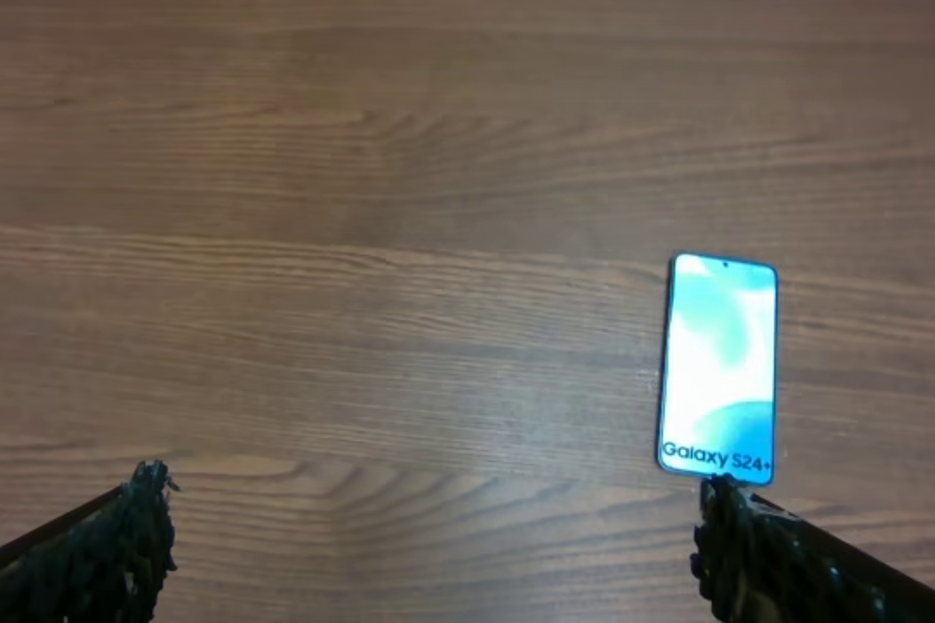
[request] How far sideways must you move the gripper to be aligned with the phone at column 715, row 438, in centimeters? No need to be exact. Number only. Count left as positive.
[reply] -18
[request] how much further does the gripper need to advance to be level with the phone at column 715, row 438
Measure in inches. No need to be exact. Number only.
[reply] 9
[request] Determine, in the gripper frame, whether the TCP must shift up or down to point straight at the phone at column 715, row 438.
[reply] down
